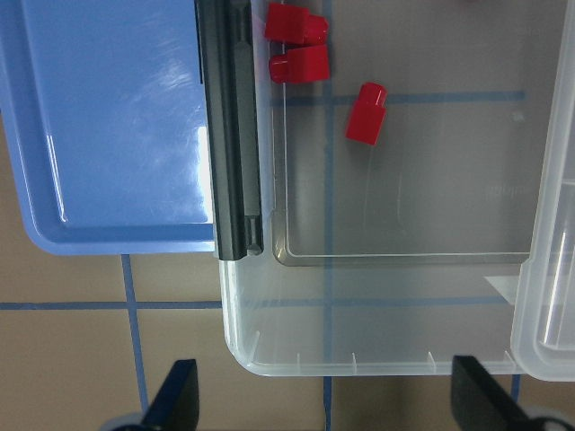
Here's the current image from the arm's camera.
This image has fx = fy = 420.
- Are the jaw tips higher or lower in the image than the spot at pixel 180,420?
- Higher.
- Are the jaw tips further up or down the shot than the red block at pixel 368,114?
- Down.
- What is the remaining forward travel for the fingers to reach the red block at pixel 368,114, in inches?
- About 10.0 inches.
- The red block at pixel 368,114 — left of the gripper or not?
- No.
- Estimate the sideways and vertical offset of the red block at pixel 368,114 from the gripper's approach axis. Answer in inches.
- Right 2.4 inches, up 5.0 inches.
